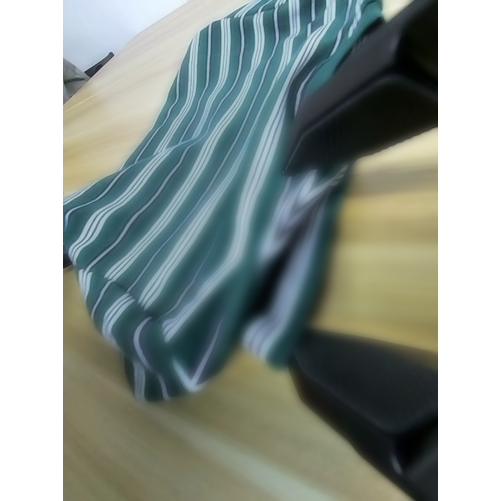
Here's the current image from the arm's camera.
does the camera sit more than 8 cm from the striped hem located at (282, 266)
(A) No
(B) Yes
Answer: B
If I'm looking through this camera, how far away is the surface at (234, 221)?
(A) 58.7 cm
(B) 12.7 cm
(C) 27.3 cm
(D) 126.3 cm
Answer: B
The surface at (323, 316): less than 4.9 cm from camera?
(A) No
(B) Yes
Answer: A
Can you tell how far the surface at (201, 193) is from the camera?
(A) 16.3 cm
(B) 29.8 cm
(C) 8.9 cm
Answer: A
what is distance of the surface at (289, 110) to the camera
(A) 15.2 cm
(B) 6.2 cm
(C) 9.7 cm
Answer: A
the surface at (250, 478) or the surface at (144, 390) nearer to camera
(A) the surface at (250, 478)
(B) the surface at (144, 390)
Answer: A
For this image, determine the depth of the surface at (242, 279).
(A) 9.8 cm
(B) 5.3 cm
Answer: A
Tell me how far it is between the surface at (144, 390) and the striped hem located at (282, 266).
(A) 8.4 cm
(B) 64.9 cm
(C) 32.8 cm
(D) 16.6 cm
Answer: A
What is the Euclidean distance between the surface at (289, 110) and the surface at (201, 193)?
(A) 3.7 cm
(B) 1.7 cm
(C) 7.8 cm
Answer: C
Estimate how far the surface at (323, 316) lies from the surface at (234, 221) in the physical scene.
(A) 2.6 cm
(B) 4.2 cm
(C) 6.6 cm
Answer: C
